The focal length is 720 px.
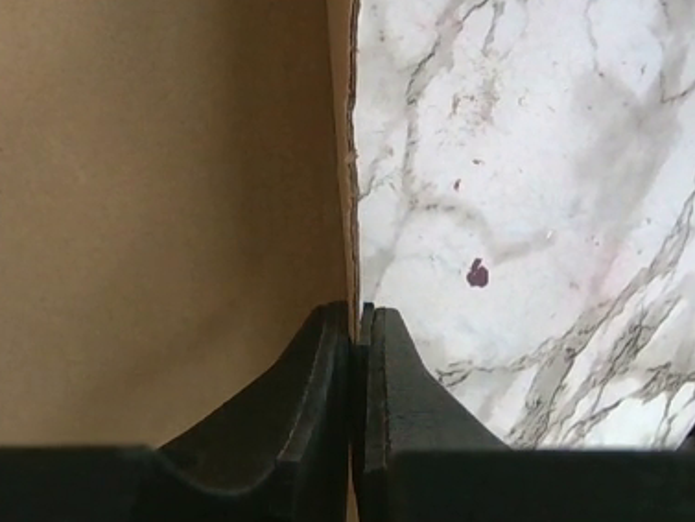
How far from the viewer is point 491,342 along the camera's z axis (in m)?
0.23

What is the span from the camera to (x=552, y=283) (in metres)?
0.24

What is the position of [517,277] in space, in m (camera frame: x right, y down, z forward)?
(0.054, 0.005, 0.229)

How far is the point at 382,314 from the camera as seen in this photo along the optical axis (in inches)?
5.40

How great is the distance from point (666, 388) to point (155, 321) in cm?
20.5

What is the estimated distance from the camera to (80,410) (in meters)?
0.17

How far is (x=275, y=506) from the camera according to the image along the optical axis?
0.205 feet

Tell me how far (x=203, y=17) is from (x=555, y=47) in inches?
4.31

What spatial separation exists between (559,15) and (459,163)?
54 mm

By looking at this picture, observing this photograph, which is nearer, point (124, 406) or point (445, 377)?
point (124, 406)

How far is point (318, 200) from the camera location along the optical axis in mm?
176

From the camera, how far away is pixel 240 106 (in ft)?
0.54

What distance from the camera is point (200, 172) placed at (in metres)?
0.16

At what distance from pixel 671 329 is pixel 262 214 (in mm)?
178

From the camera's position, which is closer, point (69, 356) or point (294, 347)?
point (294, 347)

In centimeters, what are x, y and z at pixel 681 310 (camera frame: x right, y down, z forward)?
(12.8, 1.9, 27.0)

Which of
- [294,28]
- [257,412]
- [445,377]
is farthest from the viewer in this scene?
[445,377]

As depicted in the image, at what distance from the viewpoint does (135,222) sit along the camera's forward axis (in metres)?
0.16

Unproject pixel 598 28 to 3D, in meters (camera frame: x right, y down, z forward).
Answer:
(0.078, -0.072, 0.216)

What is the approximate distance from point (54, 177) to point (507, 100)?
0.12 meters

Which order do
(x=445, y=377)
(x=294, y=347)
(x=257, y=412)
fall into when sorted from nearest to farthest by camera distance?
(x=257, y=412)
(x=294, y=347)
(x=445, y=377)

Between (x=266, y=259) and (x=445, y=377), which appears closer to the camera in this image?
(x=266, y=259)

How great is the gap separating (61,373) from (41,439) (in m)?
0.02
